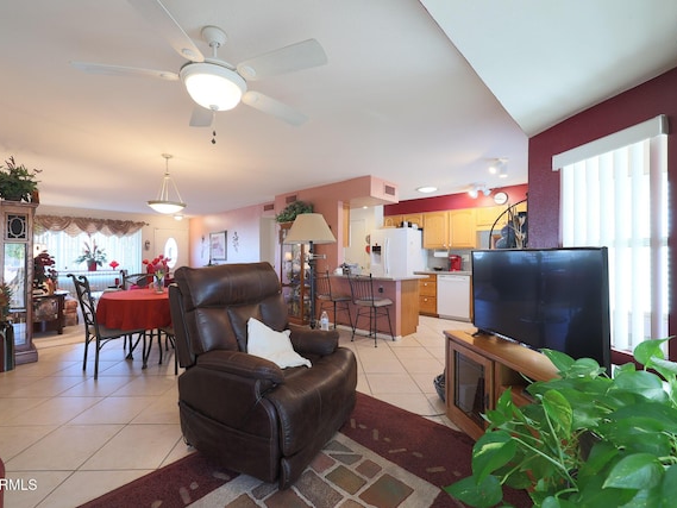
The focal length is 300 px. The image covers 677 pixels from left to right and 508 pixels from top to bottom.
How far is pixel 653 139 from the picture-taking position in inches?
60.5

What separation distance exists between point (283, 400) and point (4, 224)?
3817 millimetres

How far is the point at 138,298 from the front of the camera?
117 inches

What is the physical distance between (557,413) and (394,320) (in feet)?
12.8

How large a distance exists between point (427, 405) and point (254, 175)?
3.74 m

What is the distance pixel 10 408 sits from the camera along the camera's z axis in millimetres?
2188

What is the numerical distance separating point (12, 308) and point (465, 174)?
19.2 ft

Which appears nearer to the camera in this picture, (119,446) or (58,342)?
(119,446)

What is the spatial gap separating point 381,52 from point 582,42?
97 cm

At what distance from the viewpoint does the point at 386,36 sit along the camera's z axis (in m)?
1.66

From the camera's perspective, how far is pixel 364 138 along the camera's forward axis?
309 cm

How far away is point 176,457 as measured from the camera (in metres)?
1.71

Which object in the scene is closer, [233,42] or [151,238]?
[233,42]

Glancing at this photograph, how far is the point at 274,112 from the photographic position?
75.9 inches

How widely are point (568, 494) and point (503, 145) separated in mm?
3599

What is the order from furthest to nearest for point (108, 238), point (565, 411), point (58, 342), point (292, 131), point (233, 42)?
point (108, 238) → point (58, 342) → point (292, 131) → point (233, 42) → point (565, 411)

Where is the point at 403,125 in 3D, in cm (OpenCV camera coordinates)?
(60, -120, 281)

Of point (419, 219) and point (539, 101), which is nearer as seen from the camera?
point (539, 101)

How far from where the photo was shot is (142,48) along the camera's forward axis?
176 cm

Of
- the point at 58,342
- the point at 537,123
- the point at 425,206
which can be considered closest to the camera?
the point at 537,123

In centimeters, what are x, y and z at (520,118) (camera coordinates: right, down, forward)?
(126, -94, 211)

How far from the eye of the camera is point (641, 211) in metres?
1.60

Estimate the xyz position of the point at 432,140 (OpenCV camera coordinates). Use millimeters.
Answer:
(983, -1191, 3181)
